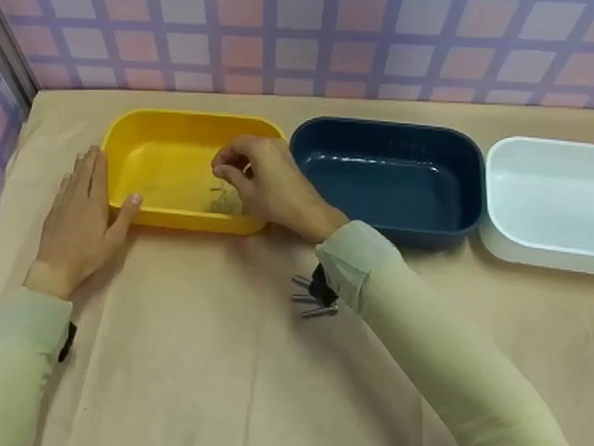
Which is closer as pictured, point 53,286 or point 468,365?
point 468,365

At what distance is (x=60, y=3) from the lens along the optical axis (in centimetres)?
68.8

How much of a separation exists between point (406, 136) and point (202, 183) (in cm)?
30.2

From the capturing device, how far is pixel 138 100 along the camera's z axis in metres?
0.811

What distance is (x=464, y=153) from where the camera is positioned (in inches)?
29.69

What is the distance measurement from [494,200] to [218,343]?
0.377 metres

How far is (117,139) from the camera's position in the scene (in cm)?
72.7

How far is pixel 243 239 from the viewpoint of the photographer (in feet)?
2.220

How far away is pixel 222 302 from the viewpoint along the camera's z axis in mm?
632

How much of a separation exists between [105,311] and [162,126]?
280mm

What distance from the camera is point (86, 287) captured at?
0.630 metres

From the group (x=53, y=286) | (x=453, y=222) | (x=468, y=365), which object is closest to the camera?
(x=468, y=365)

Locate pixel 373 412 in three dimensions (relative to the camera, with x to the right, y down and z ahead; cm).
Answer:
(8.5, 21.2, 57.3)

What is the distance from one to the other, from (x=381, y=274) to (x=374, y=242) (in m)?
0.035

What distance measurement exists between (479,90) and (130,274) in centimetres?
56.1

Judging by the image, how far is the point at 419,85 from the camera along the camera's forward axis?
78.9 centimetres

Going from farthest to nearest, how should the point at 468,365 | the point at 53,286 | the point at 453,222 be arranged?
the point at 453,222, the point at 53,286, the point at 468,365

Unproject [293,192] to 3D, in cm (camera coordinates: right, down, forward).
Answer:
(-0.5, -3.1, 53.4)

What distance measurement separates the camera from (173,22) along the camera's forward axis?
71.1 centimetres

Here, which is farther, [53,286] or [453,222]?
[453,222]

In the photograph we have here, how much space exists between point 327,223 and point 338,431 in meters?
0.233

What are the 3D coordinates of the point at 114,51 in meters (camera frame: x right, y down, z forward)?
(-0.274, -0.255, 0.754)
